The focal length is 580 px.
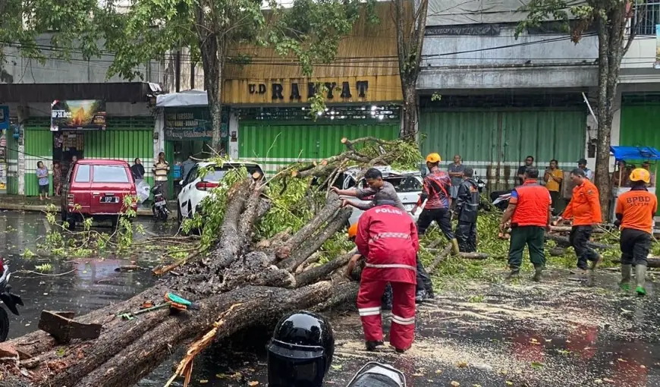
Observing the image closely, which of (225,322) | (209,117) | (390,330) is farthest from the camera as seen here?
(209,117)

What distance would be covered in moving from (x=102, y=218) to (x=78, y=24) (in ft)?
19.2

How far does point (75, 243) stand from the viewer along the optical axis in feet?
37.9

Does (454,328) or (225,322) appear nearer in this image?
(225,322)

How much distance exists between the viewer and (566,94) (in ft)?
55.7

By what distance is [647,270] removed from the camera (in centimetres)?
1009

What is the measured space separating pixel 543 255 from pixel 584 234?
1.15 m

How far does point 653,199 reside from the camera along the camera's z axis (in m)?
8.36

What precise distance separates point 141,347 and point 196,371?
129cm

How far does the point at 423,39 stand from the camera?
17031 mm

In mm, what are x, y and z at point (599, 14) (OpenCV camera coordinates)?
(6266, -4169, 13547)

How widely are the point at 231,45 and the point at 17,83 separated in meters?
9.06

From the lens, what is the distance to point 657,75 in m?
15.0

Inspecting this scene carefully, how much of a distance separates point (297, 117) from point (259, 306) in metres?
14.9

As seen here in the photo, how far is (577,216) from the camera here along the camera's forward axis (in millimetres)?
9586

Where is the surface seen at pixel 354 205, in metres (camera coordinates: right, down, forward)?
(0.31, 0.15, 7.22)

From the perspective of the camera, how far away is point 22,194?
23.2m

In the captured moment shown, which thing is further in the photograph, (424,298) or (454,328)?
(424,298)

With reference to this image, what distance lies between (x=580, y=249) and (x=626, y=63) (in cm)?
813

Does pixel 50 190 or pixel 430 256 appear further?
pixel 50 190

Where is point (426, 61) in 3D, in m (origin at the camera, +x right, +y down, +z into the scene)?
(2.87, -3.91, 17.33)

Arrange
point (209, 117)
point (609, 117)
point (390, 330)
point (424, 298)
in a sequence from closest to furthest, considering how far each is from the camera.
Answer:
point (390, 330)
point (424, 298)
point (609, 117)
point (209, 117)

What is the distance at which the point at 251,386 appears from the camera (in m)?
4.71
